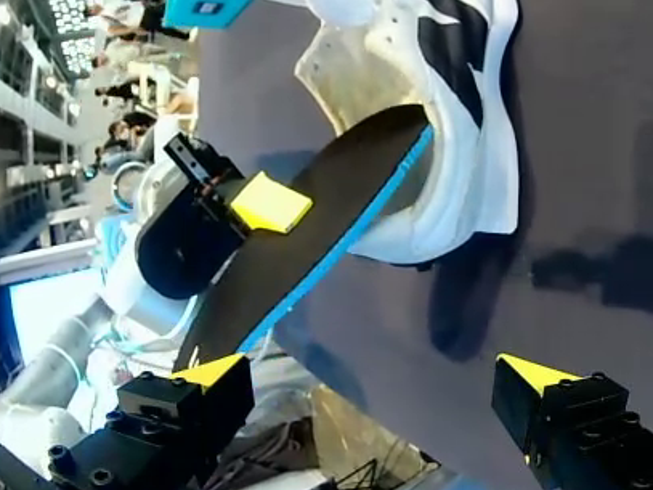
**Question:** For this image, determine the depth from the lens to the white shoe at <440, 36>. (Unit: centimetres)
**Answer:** approx. 15.2 cm

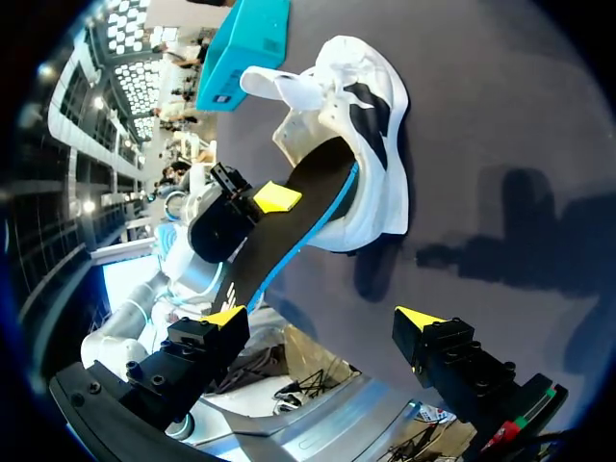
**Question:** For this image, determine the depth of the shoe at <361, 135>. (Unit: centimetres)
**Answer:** approx. 15.7 cm

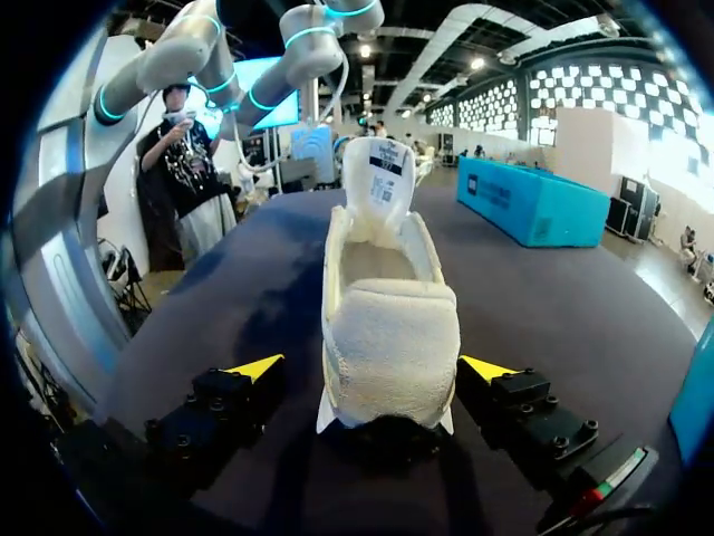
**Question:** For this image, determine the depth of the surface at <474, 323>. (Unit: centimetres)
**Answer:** approx. 22.6 cm

